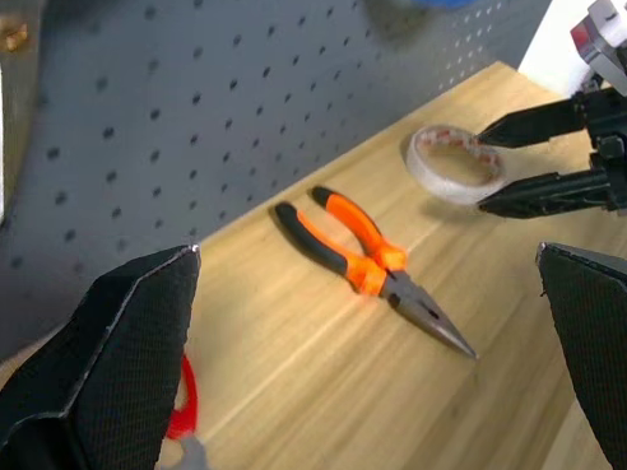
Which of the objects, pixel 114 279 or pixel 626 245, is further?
pixel 626 245

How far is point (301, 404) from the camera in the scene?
0.878 feet

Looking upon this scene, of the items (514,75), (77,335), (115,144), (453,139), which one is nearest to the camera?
(77,335)

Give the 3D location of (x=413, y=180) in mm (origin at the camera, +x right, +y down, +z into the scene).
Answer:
(81, -45, 407)

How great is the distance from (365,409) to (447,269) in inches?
4.81

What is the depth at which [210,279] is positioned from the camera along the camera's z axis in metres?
0.313

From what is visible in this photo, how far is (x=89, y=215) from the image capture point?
9.86 inches

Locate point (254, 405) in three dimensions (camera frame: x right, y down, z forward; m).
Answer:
(-0.031, 0.089, 0.263)

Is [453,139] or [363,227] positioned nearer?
[363,227]

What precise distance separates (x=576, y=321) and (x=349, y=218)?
27.0cm

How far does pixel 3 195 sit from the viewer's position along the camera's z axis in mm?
171

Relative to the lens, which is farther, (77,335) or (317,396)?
(317,396)

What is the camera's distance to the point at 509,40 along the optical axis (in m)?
0.571

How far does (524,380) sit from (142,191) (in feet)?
0.804

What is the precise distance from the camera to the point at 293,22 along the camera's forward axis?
28.0cm

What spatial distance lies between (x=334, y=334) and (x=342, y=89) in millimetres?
174

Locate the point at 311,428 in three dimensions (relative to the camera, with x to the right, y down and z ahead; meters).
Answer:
(-0.001, 0.099, 0.260)

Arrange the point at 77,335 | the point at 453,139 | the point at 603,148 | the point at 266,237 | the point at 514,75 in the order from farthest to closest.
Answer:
the point at 514,75 → the point at 453,139 → the point at 266,237 → the point at 603,148 → the point at 77,335

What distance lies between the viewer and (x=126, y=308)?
73 millimetres

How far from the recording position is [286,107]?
12.61 inches

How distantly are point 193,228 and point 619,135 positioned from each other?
0.262m

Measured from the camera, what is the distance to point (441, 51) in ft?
1.473

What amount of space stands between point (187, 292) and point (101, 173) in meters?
0.165
